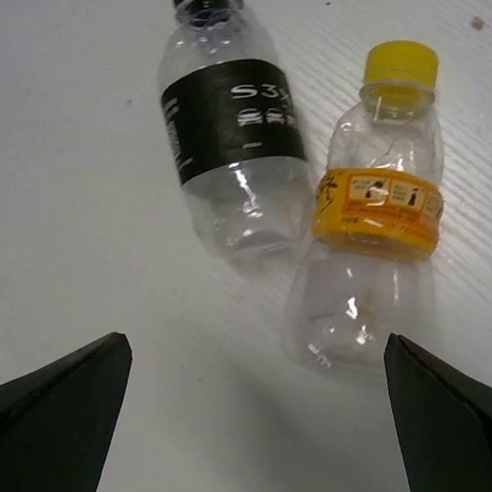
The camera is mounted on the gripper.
The axial distance from the jaws to the yellow-capped bottle near <374, 224> is 5.9 centimetres.
Compared with the jaws, the black-labelled bottle near <235, 145> is off to the left.
The depth of the black-labelled bottle near <235, 145> is 19.5 centimetres.
The lateral move that lines the hand up with the yellow-capped bottle near <374, 224> is 4.5 centimetres to the right.
